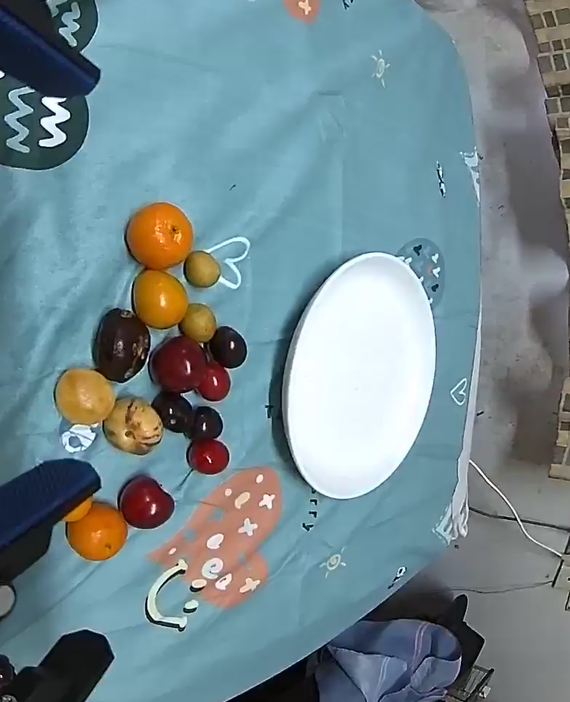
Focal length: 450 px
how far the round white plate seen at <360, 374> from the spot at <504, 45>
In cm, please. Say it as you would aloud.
One hundred six centimetres.

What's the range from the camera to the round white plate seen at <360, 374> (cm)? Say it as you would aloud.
Forty-eight centimetres.

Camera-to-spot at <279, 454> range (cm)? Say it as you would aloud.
Forty-two centimetres.

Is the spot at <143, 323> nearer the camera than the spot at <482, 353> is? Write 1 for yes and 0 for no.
1

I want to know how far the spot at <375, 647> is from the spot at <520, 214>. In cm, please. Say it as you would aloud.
One hundred fourteen centimetres.

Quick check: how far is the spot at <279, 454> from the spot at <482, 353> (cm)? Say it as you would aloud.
Ninety-three centimetres.

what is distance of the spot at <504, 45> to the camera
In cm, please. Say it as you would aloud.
Ninety centimetres.

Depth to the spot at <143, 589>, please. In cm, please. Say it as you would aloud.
Thirty-three centimetres.

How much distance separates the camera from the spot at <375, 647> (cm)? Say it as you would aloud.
Ninety-three centimetres.

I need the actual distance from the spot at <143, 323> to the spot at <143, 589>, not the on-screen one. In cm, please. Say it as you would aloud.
Twenty-three centimetres.

